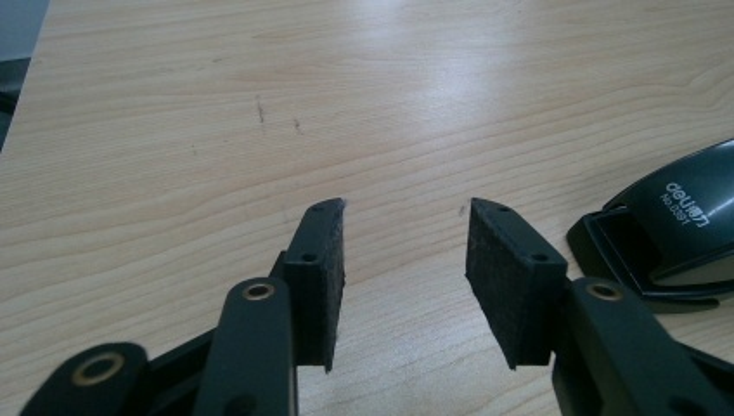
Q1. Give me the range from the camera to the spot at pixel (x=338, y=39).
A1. 12.1 in

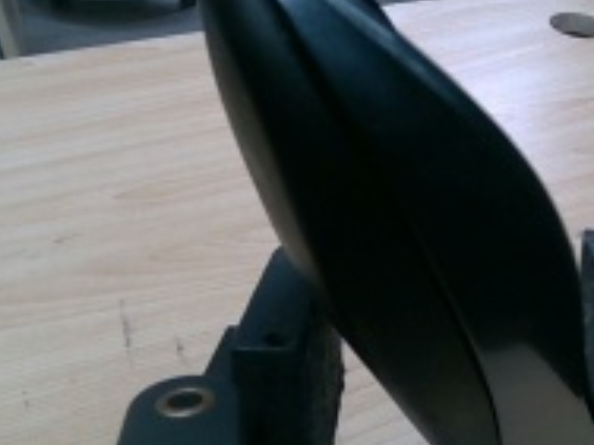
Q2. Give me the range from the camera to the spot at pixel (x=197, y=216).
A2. 14.9 in

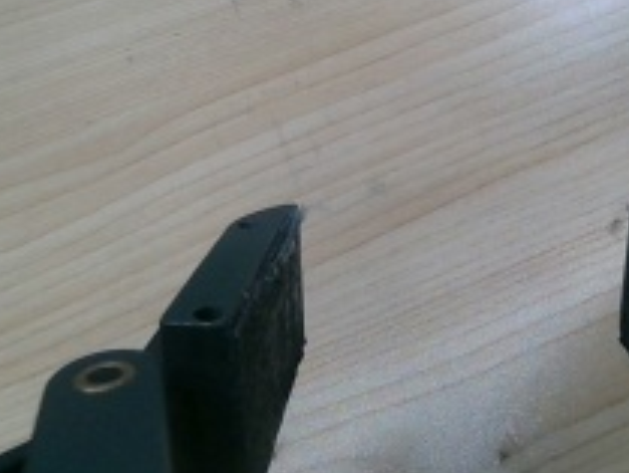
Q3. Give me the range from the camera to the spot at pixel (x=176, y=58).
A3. 9.5 in

